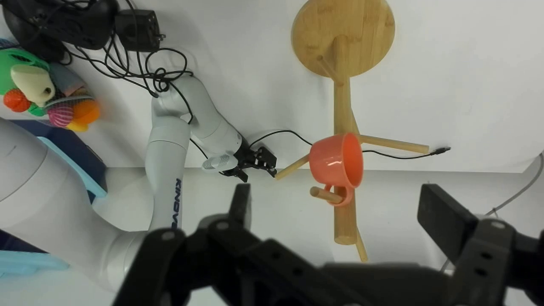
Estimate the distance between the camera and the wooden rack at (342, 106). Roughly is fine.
About 16 inches
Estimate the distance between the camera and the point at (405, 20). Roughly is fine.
About 19 inches
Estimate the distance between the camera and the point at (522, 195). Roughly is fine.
About 28 inches
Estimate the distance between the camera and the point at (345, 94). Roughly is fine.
About 16 inches
